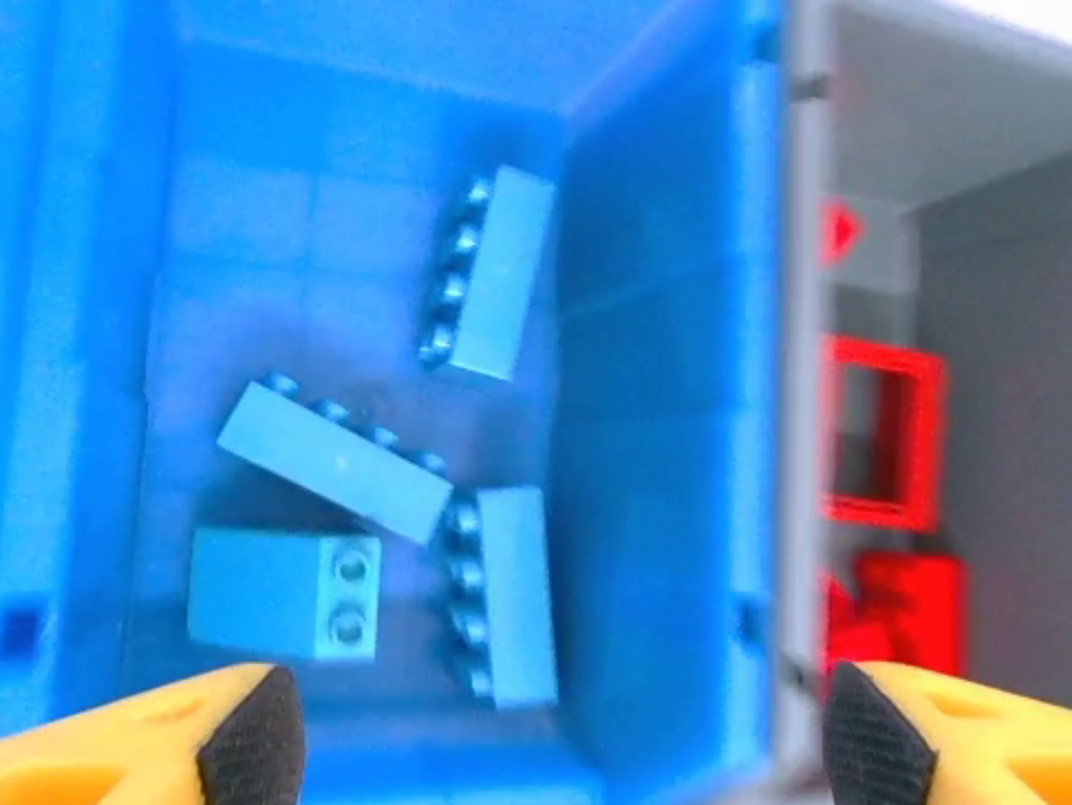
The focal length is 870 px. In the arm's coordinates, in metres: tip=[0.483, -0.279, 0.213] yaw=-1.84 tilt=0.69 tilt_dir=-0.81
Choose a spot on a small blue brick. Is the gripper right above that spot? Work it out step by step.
Small blue brick: at (272, 594)
Spot straight below the gripper: (339, 582)
Error right in the picture ≈ -0.016 m
Error up in the picture ≈ -0.003 m
Picture right, in the arm's axes = (cos(yaw), sin(yaw)) = (cos(-1.84), sin(-1.84)) = (-0.266, -0.964)
Picture up, in the arm's axes = (-sin(yaw), cos(yaw)) = (0.964, -0.266)
Move = error right × picture right + error up × picture up = -0.016 × (-0.266, -0.964) + (-0.003) × (0.964, -0.266) = (0.001, 0.016) m
Goal = tip + move = (0.483, -0.279) + (0.001, 0.016) = (0.484, -0.263) m
Distance to move = √(0.001² + 0.016²) = 0.016 m
Lined up (within 0.02 m)? 0.016 < 0.02, so yes
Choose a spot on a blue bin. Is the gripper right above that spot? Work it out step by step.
Blue bin: at (184, 91)
Spot straight below the gripper: (339, 582)
Error right in the picture ≈ -0.044 m
Error up in the picture ≈ 0.142 m
Picture right, in the arm's axes = (cos(yaw), sin(yaw)) = (cos(-1.84), sin(-1.84)) = (-0.266, -0.964)
Picture up, in the arm's axes = (-sin(yaw), cos(yaw)) = (0.964, -0.266)
Move = error right × picture right + error up × picture up = -0.044 × (-0.266, -0.964) + 0.142 × (0.964, -0.266) = (0.149, 0.005) m
Goal = tip + move = (0.483, -0.279) + (0.149, 0.005) = (0.632, -0.274) m
Distance to move = √(0.149² + 0.005²) = 0.149 m
Lined up (within 0.02 m)? 0.149 ≥ 0.02, so no
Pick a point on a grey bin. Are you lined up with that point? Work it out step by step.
Grey bin: at (1017, 168)
Spot straight below the gripper: (339, 582)
Error right in the picture ≈ 0.231 m
Error up in the picture ≈ 0.136 m
Picture right, in the arm's axes = (cos(yaw), sin(yaw)) = (cos(-1.84), sin(-1.84)) = (-0.266, -0.964)
Picture up, in the arm's axes = (-sin(yaw), cos(yaw)) = (0.964, -0.266)
Move = error right × picture right + error up × picture up = 0.231 × (-0.266, -0.964) + 0.136 × (0.964, -0.266) = (0.070, -0.259) m
Goal = tip + move = (0.483, -0.279) + (0.070, -0.259) = (0.553, -0.538) m
Distance to move = √(0.070² + (-0.259)²) = 0.268 m
Lined up (within 0.02 m)? 0.268 ≥ 0.02, so no
